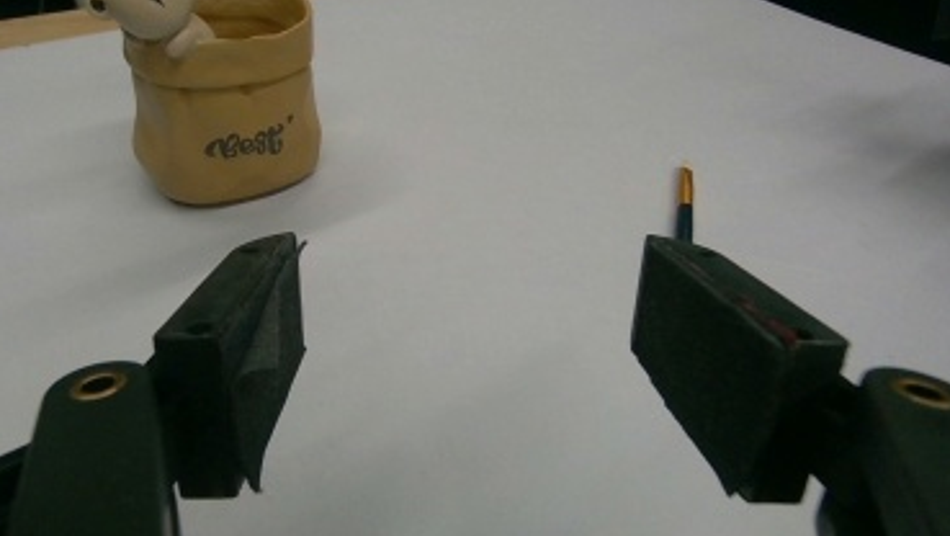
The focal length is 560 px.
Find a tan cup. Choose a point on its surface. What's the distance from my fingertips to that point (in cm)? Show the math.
Where the fingertips would meet: pixel (465, 279), depth ≈ 11.2 cm
Tan cup: pixel (227, 119), depth ≈ 22.8 cm
Forward = object depth − fingertip depth = 22.8 − 11.2 = 11.6 cm
Right of the fingertips ≈ -8.6 cm
Down from the fingertips ≈ -5.8 cm
Distance = √(forward² + right² + down²) = √(11.6² + (-8.6)² + (-5.8)²) = 15.6 cm
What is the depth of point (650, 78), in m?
0.39
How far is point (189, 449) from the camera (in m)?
0.07
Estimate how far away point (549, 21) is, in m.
0.45
